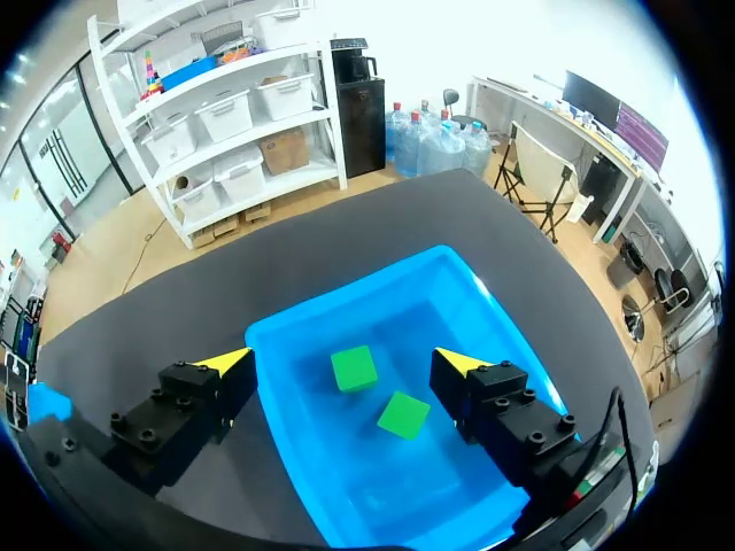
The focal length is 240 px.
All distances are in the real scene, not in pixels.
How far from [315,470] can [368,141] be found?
5.430ft

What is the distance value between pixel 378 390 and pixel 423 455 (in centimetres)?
7.1

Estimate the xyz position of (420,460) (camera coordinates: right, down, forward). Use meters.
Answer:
(0.055, 0.155, 0.143)

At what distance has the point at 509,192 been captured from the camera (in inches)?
54.24

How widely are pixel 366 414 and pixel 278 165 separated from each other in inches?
60.07

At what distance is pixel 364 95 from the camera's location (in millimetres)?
1199

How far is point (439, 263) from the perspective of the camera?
18.5 centimetres

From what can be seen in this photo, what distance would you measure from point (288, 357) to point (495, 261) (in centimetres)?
25.2

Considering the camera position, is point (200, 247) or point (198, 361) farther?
point (200, 247)

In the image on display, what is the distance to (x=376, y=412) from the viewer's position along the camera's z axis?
173 mm

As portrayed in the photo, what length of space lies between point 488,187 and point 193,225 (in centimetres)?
153.1

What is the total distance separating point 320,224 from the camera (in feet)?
1.037

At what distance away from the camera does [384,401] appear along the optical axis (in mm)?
178

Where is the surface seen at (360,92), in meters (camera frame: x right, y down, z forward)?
(0.046, -1.044, 1.172)

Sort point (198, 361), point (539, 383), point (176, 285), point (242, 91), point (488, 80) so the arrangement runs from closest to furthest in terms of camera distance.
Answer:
point (539, 383) < point (198, 361) < point (176, 285) < point (242, 91) < point (488, 80)

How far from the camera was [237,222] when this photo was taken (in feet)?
4.604

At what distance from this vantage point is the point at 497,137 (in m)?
1.924

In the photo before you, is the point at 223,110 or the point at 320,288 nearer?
the point at 320,288

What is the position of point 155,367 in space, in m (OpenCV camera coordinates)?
(-0.237, 0.121, 0.202)

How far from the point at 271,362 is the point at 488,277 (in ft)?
0.778

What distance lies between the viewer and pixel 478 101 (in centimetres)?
164.3

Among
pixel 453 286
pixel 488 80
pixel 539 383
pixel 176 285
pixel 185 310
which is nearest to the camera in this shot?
pixel 539 383
